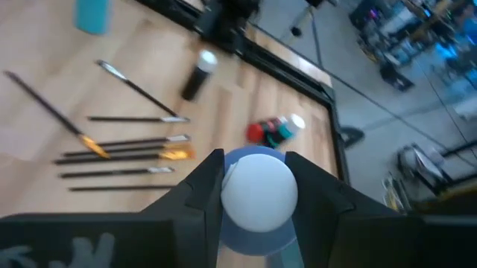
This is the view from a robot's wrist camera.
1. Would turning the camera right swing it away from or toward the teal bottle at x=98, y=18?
away from
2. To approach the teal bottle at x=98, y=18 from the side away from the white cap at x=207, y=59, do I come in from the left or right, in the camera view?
left
